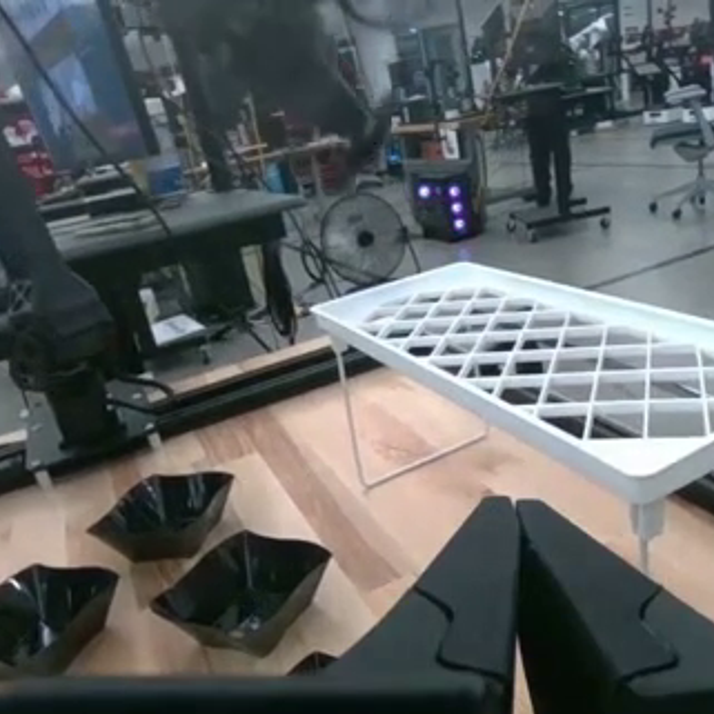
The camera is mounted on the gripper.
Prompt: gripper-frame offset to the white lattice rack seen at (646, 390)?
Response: 8.1 centimetres right, then 5.6 centimetres down, then 21.8 centimetres forward

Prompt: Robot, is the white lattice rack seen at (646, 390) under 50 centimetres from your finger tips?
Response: yes

